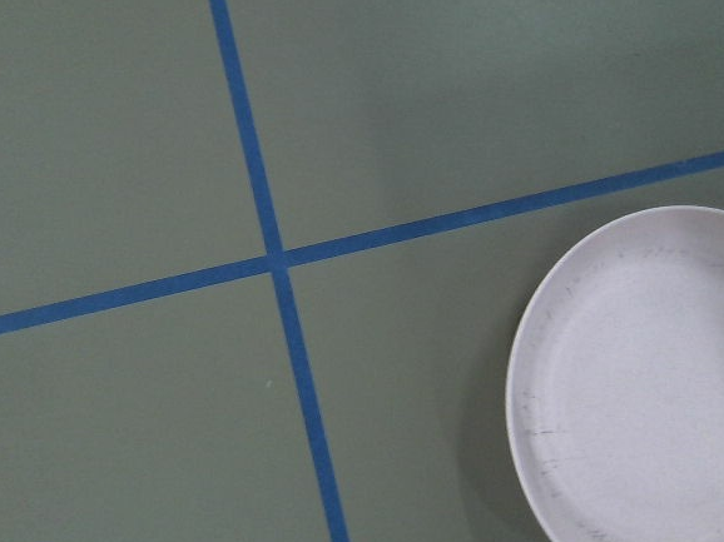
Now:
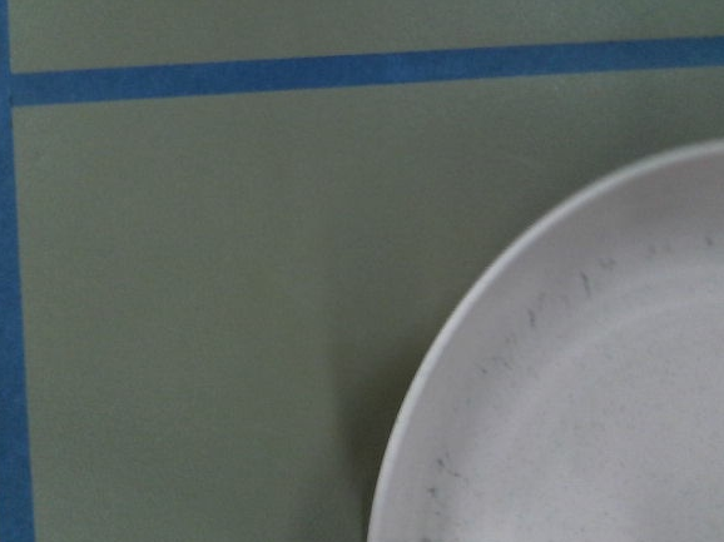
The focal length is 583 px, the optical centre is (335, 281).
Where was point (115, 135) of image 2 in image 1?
[207, 335]
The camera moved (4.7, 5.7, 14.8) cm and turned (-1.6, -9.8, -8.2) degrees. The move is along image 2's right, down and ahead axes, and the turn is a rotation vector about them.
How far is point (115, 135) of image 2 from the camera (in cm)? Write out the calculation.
Same point in image 1: (207, 335)
Lens distortion: small
With the camera's turn undone = (207, 335) rotated by (1.6, 9.8, 8.2) degrees = (303, 306)
Shift in x = 303 - 115 = 188 px
Pixels from centre = 303 - 335 = -32 px
Depth = (focal length · move right - pixels from centre · move ahead) / shift = (583 · 4.7 - (-32) · 14.8) / 188 = (2740.1 - (-473.6)) / 188 = 3213.7 / 188 = 17.1 cm
